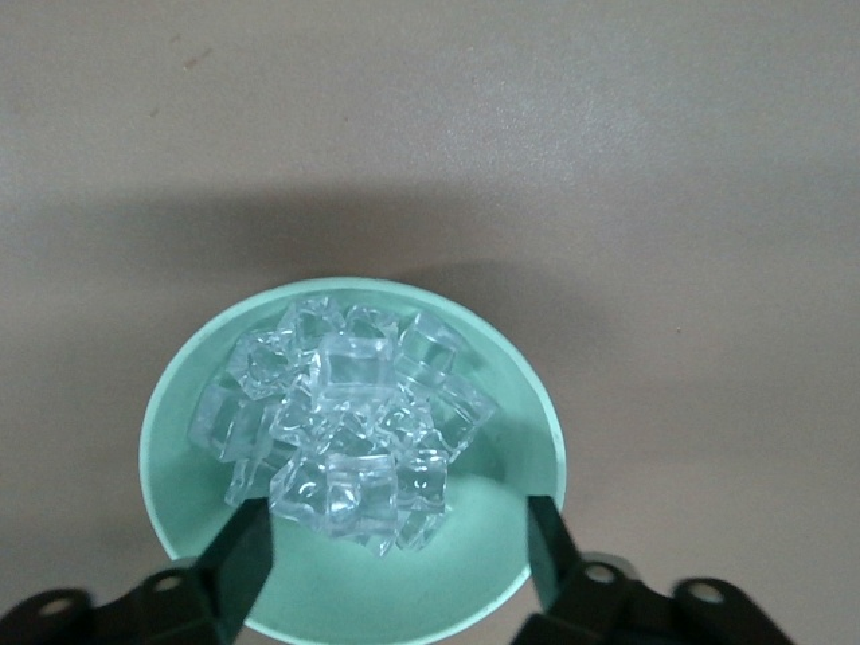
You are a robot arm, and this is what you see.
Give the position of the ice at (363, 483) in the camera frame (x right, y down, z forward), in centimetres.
[-2.6, 5.9, 19.4]
